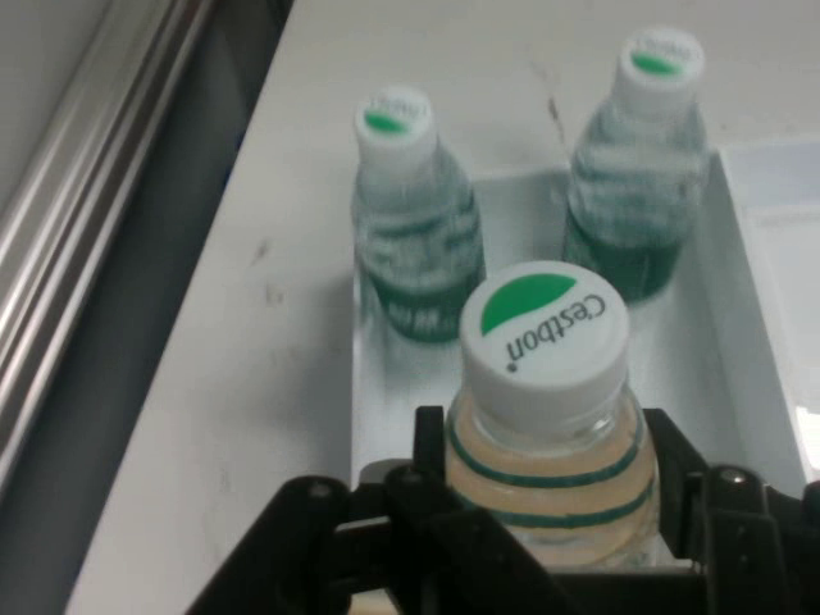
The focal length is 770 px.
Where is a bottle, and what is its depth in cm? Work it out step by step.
Position in the image: (642, 153)
Edges: (582, 139), (704, 184)
Apparent size = sqrt((704 - 582)^2 + (184 - 139)^2) = 130 px
True size ≈ 5.8 cm
Depth = focal length * true size / apparent size = 770 * 5.8 / 130 = 34.4 cm
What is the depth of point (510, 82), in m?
0.552
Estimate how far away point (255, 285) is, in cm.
50.3
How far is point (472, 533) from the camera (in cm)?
10.8
